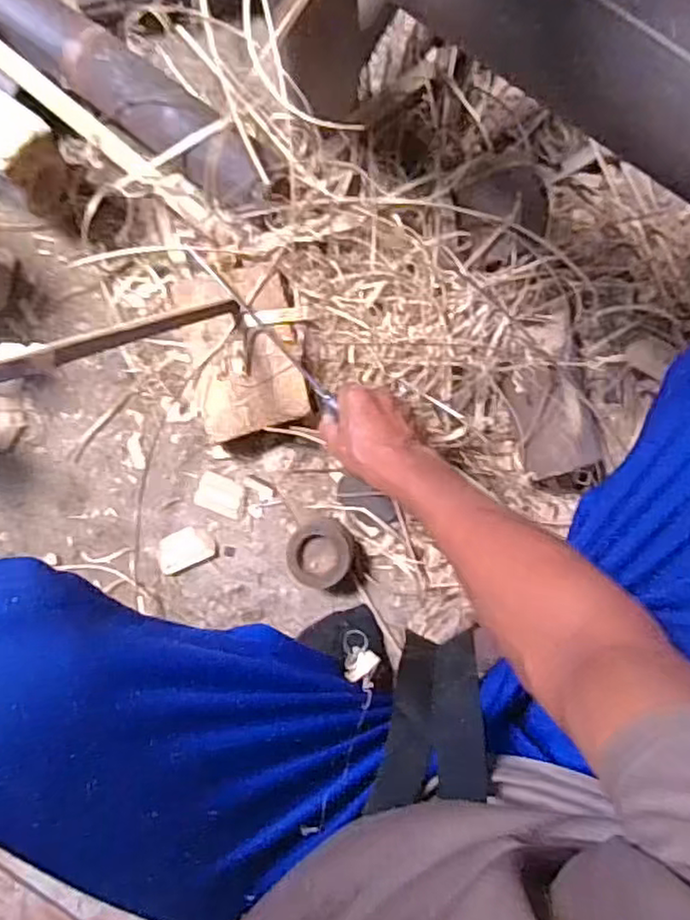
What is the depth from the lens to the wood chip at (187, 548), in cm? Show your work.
Edges: (157, 563), (214, 539)
Real size parallel to the image plane ≈ 7.0 cm
Size in the image = √((214 - 157)² + (563 - 539)²) = 62 px
Focal length ≈ 660 px
Distance = focal length · real size / size in the image = 660 · 7.0 / 62 = 74.5 cm
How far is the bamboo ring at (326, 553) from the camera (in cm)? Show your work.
Edges: (320, 517), (321, 591)
Real size parallel to the image plane ≈ 8.2 cm
Size in the image = √((321 - 320)² + (591 - 517)²) = 74 px
Distance = focal length · real size / size in the image = 660 · 8.2 / 74 = 73.1 cm
